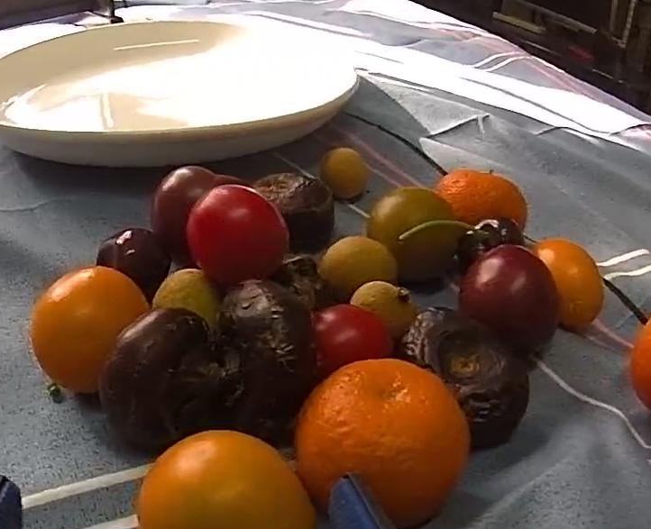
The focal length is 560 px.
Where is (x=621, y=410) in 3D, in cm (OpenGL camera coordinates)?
(10.7, -4.5, -17.0)

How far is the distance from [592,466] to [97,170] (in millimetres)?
259

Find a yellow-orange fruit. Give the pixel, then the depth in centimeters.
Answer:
(226, 510), 10.6 centimeters

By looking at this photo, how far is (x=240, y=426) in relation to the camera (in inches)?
5.34

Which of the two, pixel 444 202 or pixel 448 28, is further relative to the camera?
pixel 448 28

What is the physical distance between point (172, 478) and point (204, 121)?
256 millimetres

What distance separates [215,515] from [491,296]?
0.392ft

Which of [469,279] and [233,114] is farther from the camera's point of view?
[233,114]

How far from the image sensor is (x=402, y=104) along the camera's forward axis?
15.17 inches

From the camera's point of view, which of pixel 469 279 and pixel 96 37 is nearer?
pixel 469 279

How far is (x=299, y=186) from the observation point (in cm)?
23.2

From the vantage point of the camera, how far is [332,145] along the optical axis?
1.091ft

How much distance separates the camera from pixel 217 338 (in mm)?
145

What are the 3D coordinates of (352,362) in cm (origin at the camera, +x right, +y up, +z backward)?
(0.8, -2.7, -15.7)

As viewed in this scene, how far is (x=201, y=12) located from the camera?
0.628m

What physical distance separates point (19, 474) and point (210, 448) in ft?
0.213

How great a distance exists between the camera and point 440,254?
8.50 inches

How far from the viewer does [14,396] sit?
0.151m
